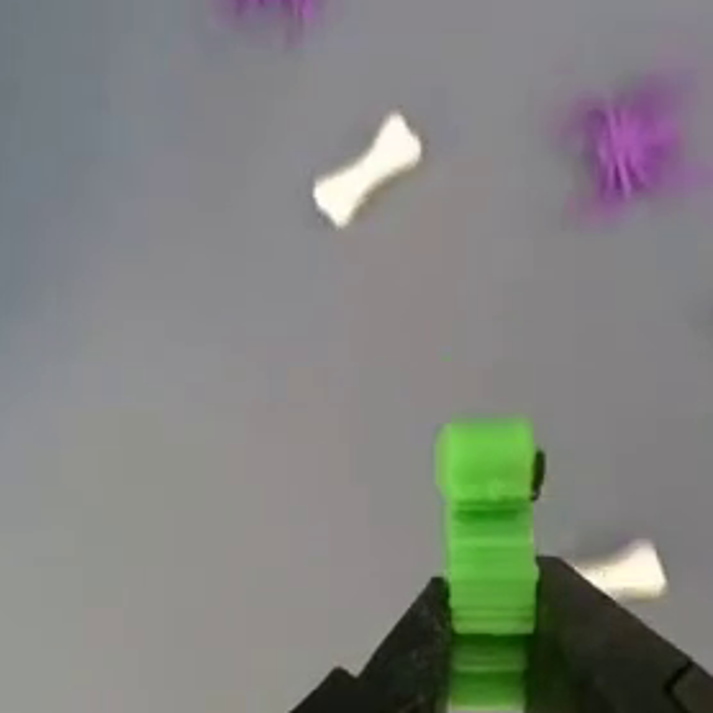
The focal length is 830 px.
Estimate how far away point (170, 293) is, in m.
0.195
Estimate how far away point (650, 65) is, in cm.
16.4
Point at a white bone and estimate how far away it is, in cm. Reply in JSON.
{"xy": [344, 188], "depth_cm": 17.8}
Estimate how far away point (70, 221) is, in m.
0.199
